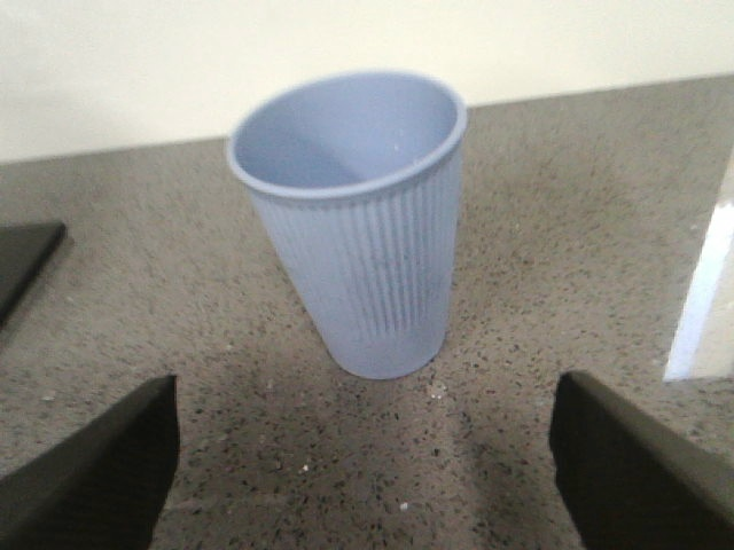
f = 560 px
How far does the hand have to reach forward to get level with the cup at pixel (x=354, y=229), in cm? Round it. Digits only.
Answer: 7
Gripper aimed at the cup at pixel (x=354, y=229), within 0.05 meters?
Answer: Yes.
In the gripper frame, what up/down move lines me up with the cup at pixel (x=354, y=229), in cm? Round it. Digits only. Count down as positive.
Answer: -2
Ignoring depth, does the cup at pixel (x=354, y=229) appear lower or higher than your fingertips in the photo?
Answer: Higher.
